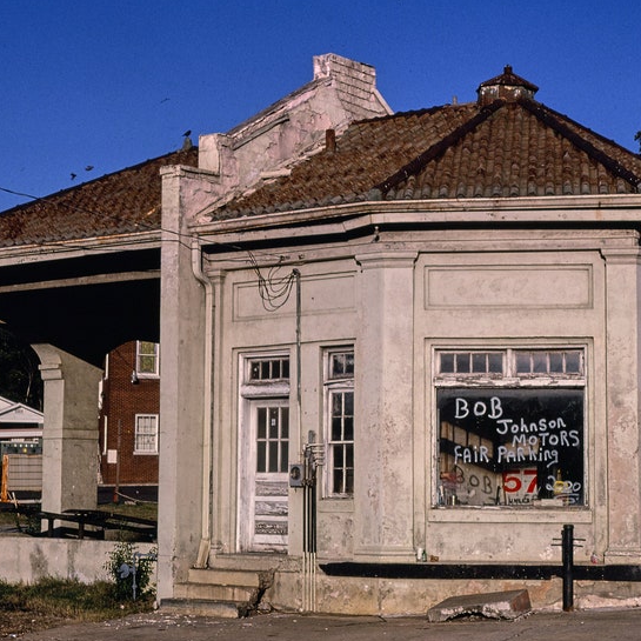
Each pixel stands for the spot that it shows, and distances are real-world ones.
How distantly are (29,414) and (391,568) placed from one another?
46.1 metres

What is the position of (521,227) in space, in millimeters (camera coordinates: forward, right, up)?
(15476, 2293, 1059)

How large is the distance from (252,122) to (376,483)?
18.7 ft

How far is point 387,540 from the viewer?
50.5ft

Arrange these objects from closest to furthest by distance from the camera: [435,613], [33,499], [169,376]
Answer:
1. [435,613]
2. [169,376]
3. [33,499]

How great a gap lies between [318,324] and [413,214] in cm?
199

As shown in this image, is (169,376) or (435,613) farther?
(169,376)

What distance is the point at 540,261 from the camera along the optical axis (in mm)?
15537

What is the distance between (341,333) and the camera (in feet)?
53.2

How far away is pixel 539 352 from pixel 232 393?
4.04 meters

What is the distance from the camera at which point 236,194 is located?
17.8 metres

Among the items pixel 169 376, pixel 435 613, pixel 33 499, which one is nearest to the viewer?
pixel 435 613

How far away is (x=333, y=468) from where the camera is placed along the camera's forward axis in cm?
1639

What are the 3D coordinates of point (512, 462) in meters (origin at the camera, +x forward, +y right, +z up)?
(15.65, 2.21, -1.64)

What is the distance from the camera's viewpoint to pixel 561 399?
15575 mm

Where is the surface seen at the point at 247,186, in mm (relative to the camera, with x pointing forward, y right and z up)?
(18083, -971, 1785)

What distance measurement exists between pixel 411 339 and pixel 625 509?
3.06m

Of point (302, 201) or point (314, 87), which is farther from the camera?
point (314, 87)

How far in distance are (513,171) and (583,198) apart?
3.67 ft

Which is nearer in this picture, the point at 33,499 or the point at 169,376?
the point at 169,376

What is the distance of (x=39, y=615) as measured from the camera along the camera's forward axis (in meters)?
16.2

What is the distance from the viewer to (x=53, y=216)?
20.5 meters

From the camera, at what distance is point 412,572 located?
49.8 feet
